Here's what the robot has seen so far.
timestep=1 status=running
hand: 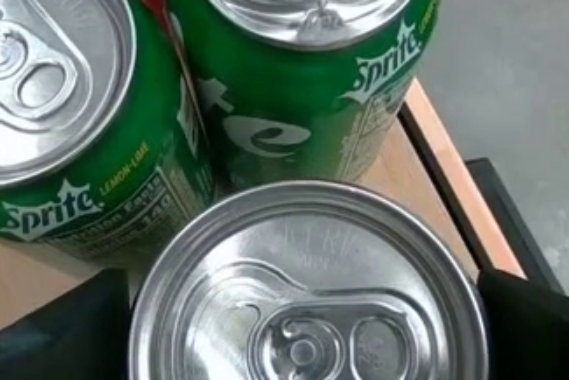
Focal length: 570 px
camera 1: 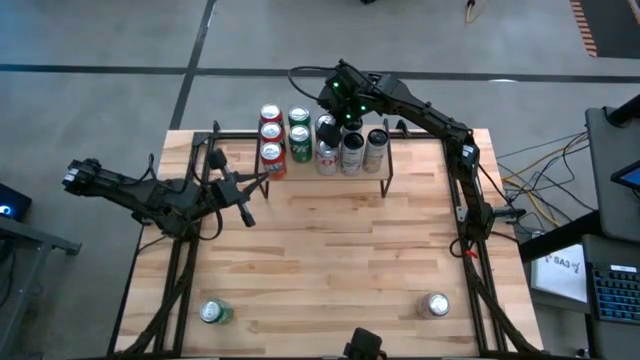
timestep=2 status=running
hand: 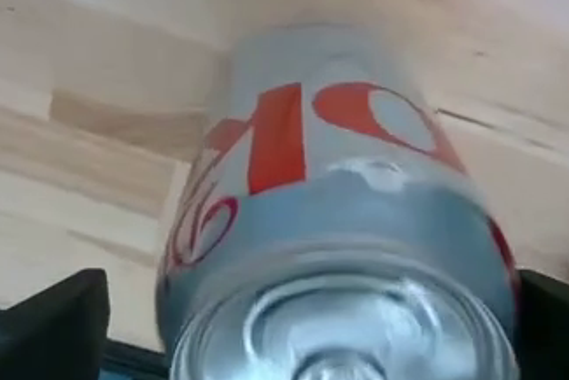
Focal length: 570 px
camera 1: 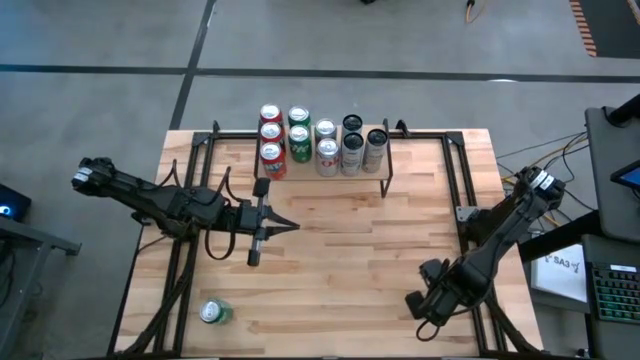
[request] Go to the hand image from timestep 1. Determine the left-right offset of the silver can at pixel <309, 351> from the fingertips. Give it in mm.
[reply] 3 left
